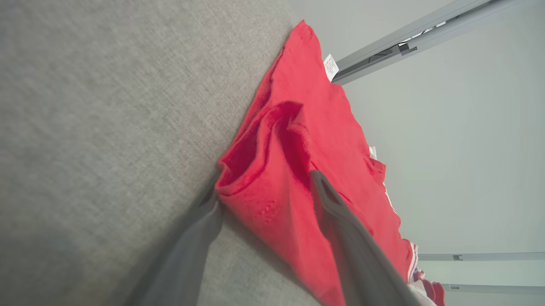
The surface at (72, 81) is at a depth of 6 centimeters.
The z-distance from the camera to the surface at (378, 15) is 47 centimeters.
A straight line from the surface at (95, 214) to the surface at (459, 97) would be 75 centimeters long.
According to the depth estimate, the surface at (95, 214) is 6 centimeters from the camera.
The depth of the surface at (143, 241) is 7 centimeters.
